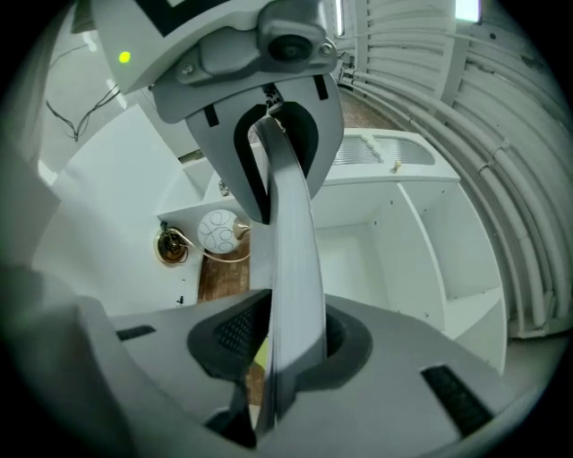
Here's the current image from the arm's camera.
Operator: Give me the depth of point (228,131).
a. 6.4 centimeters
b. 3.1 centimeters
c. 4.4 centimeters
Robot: a.
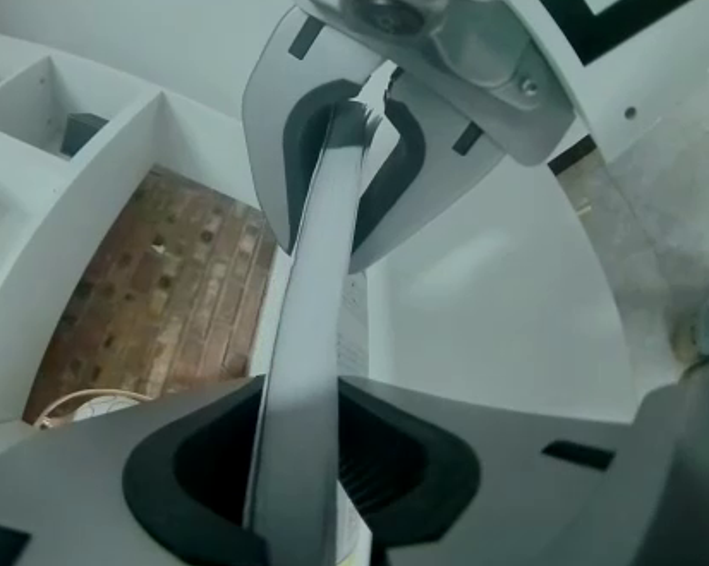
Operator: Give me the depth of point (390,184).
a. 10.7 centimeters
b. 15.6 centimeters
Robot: a.
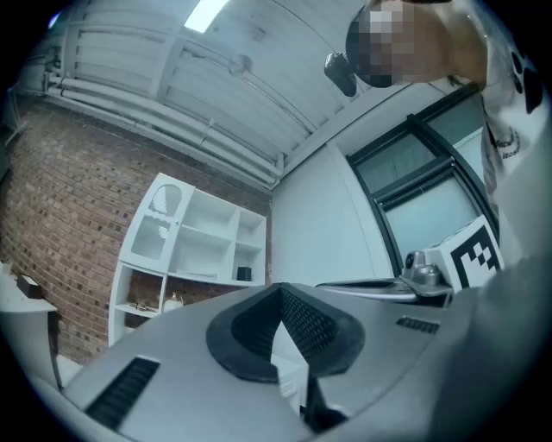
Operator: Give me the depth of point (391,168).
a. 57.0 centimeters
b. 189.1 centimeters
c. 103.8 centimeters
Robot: c.
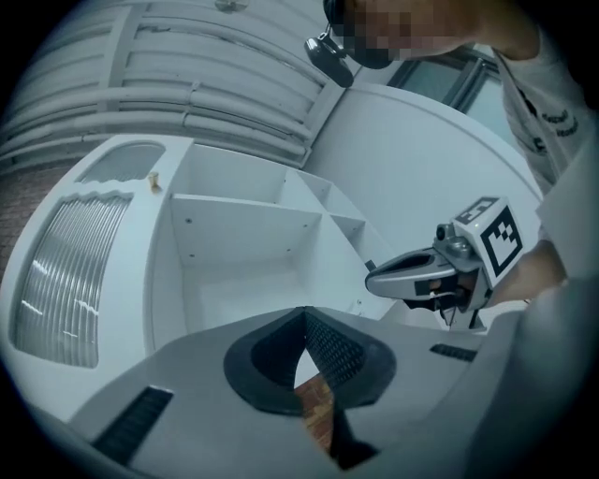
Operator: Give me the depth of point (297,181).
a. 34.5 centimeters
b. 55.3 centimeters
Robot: b.
